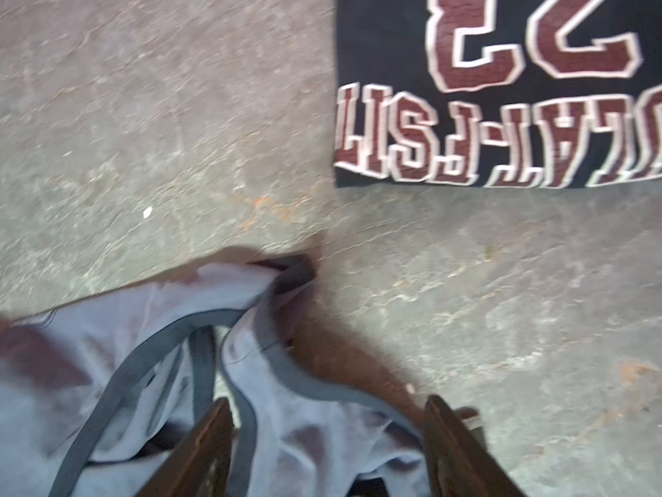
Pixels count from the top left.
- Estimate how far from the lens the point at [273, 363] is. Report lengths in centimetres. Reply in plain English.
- The photo places the point at [273, 363] at a depth of 18.3 cm.
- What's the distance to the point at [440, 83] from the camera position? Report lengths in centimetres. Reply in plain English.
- The distance from the camera to the point at [440, 83] is 19.7 cm.
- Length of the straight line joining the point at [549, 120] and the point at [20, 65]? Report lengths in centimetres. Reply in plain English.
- The estimated distance from the point at [20, 65] to the point at [549, 120] is 44.7 cm.
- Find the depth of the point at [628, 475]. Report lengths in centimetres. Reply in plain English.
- The depth of the point at [628, 475] is 18.3 cm.
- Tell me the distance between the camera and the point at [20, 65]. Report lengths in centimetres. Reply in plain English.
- The camera sees the point at [20, 65] at a depth of 28.3 cm.
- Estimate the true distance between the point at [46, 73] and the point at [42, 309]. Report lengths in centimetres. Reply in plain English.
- The distance from the point at [46, 73] to the point at [42, 309] is 20.4 cm.
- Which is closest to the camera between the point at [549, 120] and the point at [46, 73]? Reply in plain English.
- Of the point at [46, 73] and the point at [549, 120], the one nearer the lens is the point at [549, 120].
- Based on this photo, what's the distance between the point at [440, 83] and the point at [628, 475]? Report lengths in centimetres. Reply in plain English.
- Taking depth into account, the point at [440, 83] and the point at [628, 475] are 24.1 cm apart.
